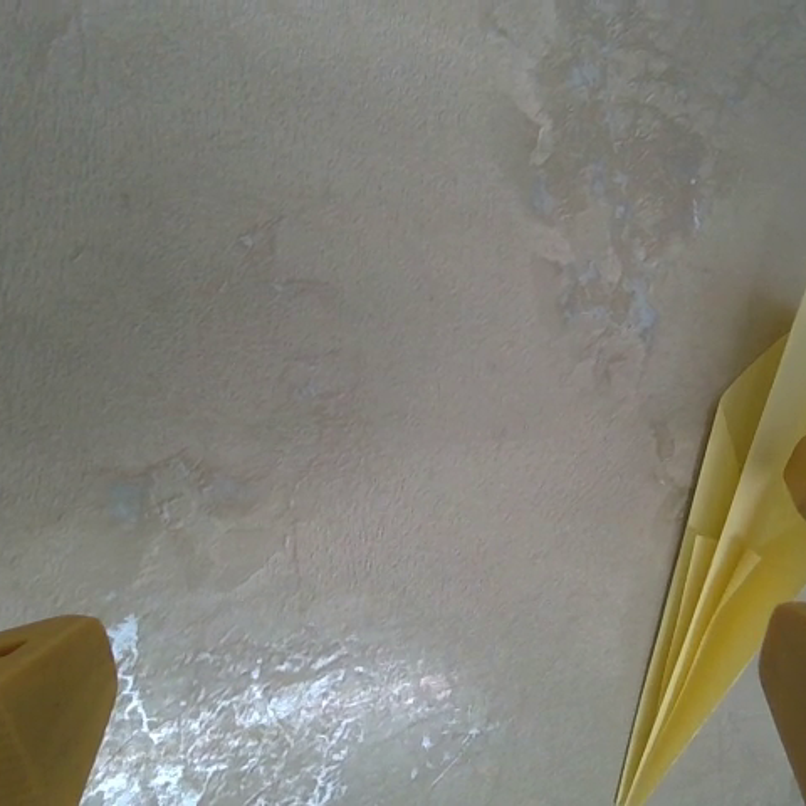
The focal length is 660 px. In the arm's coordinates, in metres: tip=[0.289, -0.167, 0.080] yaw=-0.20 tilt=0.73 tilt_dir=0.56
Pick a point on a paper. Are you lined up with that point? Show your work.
Paper: at (751, 553)
Going straight down, the gripper lands at: (274, 553)
Error right in the image ≈ 0.174 m
Error up in the image ≈ -0.018 m
Image right, in the arm's axes = (cos(yaw), sin(yaw)) = (cos(-0.20), sin(-0.20)) = (0.980, -0.199)
Image up, in the arm's axes = (-sin(yaw), cos(yaw)) = (0.199, 0.980)
Move = error right × image right + error up × image up = 0.174 × (0.980, -0.199) + (-0.018) × (0.199, 0.980) = (0.167, -0.052) m
Goal = tip + move = (0.289, -0.167) + (0.167, -0.052) = (0.456, -0.219) m
Length of the move = √(0.167² + (-0.052)²) = 0.175 m
Lined up (within 0.02 m)? 0.175 ≥ 0.02, so no
